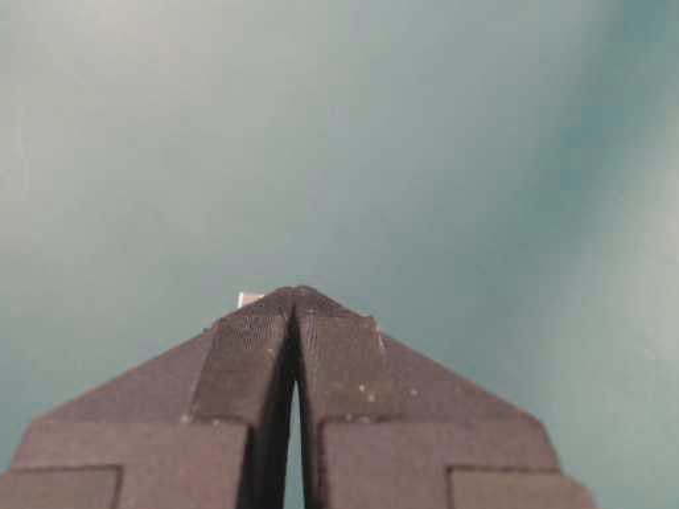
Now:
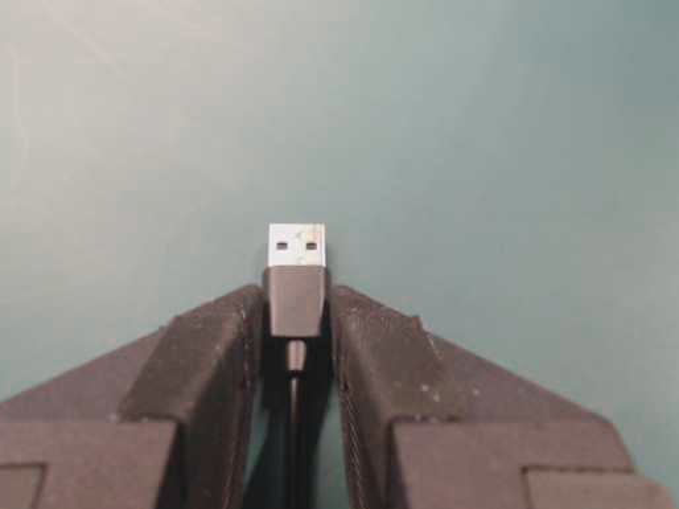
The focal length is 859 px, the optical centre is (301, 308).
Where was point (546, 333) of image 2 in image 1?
hidden
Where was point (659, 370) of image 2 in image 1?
hidden
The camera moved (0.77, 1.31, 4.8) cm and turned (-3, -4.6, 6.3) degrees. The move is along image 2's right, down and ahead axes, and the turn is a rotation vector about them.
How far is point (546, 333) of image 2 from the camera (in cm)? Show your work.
Match in image 1: hidden, so can't triangulate
Estimated depth ≈ 15.8 cm
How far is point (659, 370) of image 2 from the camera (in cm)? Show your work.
Match in image 1: hidden, so can't triangulate
Estimated depth ≈ 15.4 cm
